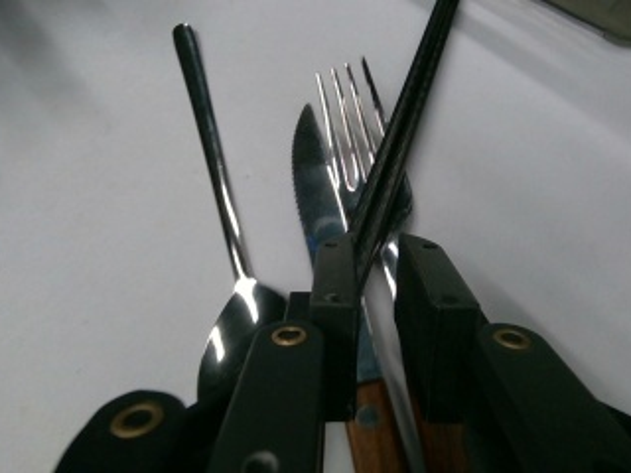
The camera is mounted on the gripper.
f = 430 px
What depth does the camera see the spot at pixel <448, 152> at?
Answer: 149mm.
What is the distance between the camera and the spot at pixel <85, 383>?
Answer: 145mm.
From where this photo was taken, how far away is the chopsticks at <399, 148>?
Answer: 148mm.
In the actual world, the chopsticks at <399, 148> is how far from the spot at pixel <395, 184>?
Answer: 14mm.
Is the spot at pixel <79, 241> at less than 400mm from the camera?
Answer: Yes.
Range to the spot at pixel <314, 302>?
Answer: 74mm.
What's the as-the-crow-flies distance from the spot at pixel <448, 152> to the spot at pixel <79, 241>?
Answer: 143mm.
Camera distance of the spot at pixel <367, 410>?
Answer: 113mm.
